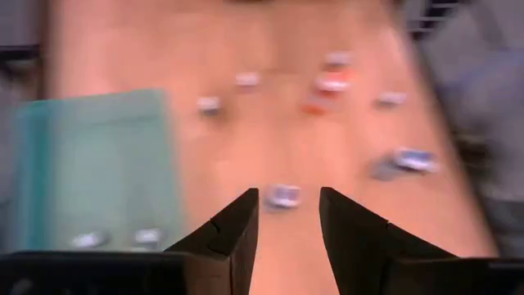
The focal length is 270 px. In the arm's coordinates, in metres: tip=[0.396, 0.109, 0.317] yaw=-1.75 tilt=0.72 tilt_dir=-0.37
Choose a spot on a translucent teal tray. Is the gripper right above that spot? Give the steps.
Translucent teal tray: at (101, 185)
Going straight down, the gripper lands at: (237, 233)
Gap right in the picture ≈ -0.207 m
Gap up in the picture ≈ 0.065 m
Picture right, in the arm's axes = (cos(yaw), sin(yaw)) = (cos(-1.75), sin(-1.75)) = (-0.178, -0.984)
Picture up, in the arm's axes = (-sin(yaw), cos(yaw)) = (0.984, -0.178)
Move = gap right × picture right + gap up × picture up = -0.207 × (-0.178, -0.984) + 0.065 × (0.984, -0.178) = (0.101, 0.192) m
Goal = tip + move = (0.396, 0.109) + (0.101, 0.192) = (0.497, 0.301) m
Length of the move = √(0.101² + 0.192²) = 0.217 m
Lined up (within 0.02 m)? 0.217 ≥ 0.02, so no
